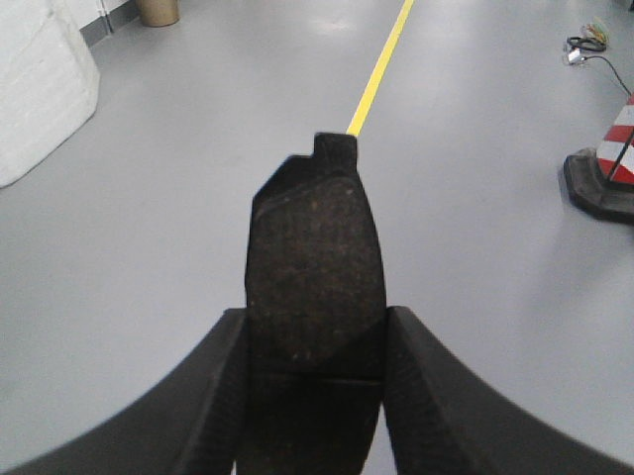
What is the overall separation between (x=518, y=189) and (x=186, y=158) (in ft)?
4.195

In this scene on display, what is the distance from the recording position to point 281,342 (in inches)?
4.80

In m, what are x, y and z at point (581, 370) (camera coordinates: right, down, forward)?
(0.667, 0.377, 1.242)

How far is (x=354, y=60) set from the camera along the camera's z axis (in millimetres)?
2626

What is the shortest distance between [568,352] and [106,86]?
91.43 inches

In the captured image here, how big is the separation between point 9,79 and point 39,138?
0.257 metres

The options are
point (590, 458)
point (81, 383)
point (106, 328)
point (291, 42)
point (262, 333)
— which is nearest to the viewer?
point (590, 458)

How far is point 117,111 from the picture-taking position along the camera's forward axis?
227.7 centimetres

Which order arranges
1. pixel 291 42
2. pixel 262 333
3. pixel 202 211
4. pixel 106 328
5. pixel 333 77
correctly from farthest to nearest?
pixel 291 42 → pixel 333 77 → pixel 202 211 → pixel 106 328 → pixel 262 333

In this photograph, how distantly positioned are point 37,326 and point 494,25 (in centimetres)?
284.3

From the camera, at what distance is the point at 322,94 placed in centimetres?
235.1

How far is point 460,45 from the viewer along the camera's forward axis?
8.996 feet

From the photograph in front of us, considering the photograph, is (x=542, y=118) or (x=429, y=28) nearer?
(x=542, y=118)

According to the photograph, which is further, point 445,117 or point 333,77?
point 333,77

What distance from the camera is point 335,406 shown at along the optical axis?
12.7 cm

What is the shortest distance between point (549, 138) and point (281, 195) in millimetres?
2163

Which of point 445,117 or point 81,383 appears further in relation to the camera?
point 445,117

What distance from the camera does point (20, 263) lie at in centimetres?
155.6

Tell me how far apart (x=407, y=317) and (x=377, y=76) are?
2488 millimetres

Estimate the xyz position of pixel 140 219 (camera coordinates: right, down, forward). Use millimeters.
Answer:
(-613, -9, 1698)

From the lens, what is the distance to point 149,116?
223.6 centimetres

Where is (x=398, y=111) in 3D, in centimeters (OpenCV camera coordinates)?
(37.1, -50.2, 221.6)

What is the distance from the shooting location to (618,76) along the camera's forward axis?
94.87 inches
